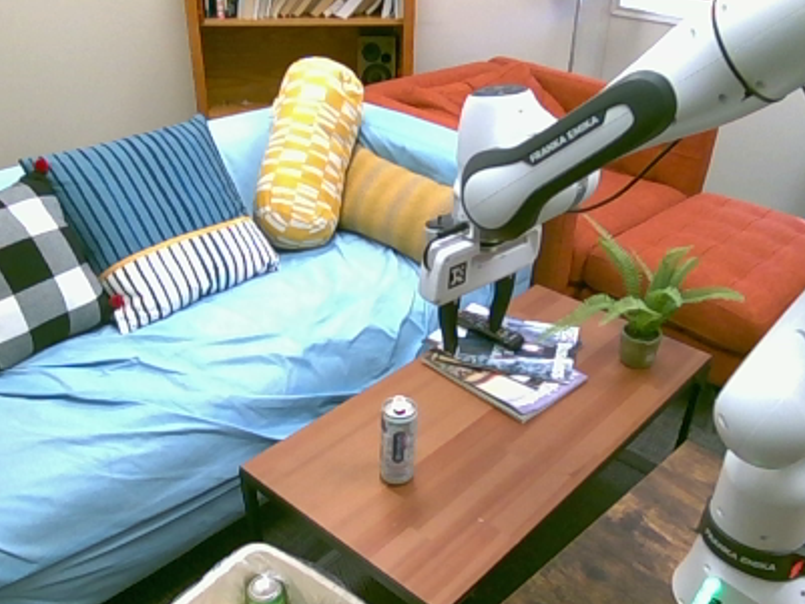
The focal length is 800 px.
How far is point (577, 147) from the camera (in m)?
0.766
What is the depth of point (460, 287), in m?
1.021
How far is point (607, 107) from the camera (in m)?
0.736
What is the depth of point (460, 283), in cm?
101.8
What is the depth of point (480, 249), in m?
1.010
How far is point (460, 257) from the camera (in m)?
0.994
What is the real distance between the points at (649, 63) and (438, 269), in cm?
34.7
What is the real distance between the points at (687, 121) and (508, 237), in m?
0.212
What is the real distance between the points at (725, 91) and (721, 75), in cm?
1.5
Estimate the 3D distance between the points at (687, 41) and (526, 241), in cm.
39.6
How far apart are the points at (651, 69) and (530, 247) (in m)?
0.385
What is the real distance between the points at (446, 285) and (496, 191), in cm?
19.4
